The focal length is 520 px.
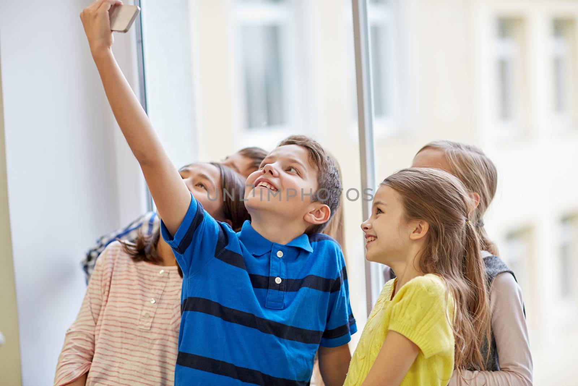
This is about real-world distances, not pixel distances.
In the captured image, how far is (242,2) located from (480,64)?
2828 mm

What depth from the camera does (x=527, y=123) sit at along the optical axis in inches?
244

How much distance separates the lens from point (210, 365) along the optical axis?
3.03 feet

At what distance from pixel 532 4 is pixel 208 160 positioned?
3744mm

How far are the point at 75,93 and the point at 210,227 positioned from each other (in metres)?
0.79

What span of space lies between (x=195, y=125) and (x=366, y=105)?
78cm

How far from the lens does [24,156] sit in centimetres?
129

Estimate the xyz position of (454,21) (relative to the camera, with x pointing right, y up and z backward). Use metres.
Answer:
(1.74, 1.80, -5.47)

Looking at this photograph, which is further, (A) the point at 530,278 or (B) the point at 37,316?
(A) the point at 530,278

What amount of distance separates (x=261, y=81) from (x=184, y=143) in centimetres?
455

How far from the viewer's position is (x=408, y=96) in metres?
5.73

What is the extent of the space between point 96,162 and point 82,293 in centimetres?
39

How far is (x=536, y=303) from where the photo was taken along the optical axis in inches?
250

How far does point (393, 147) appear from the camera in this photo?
4402mm

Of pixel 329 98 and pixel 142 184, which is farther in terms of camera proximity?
pixel 329 98

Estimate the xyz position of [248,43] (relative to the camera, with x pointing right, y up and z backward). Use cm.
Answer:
(-47, 170, -596)

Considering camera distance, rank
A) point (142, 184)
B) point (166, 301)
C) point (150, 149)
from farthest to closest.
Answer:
point (142, 184) > point (166, 301) > point (150, 149)

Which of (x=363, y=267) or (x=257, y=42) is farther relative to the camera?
(x=257, y=42)

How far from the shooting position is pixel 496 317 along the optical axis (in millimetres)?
931

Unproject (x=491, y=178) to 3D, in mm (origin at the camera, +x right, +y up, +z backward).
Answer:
(424, 30, -1090)

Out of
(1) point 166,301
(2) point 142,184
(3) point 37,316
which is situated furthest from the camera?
(2) point 142,184

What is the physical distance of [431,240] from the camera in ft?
2.93

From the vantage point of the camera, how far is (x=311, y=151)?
107cm
